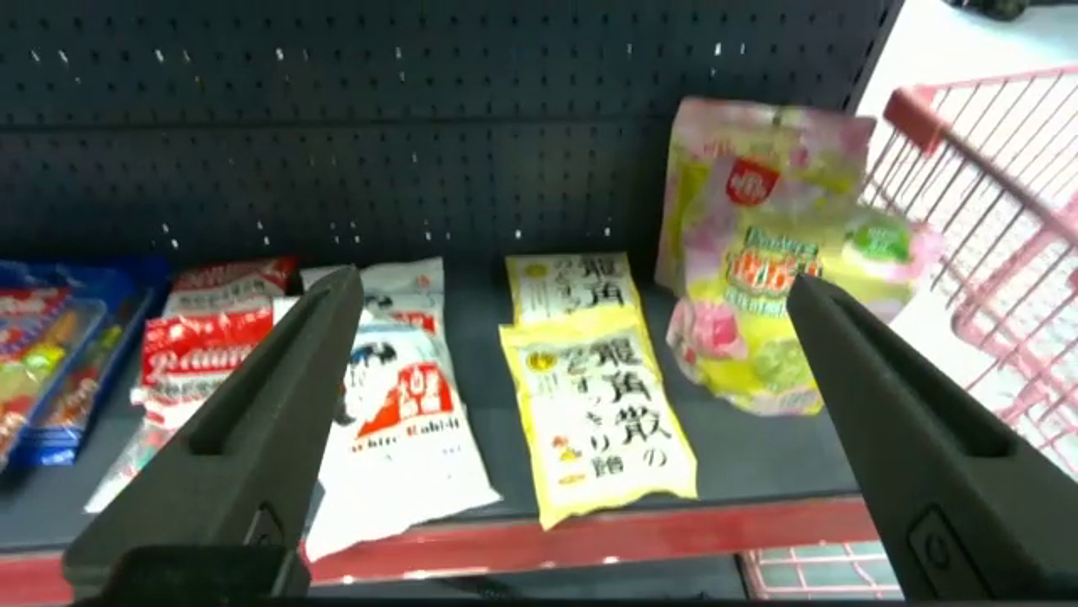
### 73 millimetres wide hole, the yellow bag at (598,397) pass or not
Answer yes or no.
no

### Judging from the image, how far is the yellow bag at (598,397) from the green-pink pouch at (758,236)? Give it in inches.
6.0

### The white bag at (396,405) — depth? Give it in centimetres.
36.1

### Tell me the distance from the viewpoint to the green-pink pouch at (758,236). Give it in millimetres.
356

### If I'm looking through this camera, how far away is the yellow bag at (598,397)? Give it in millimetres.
395

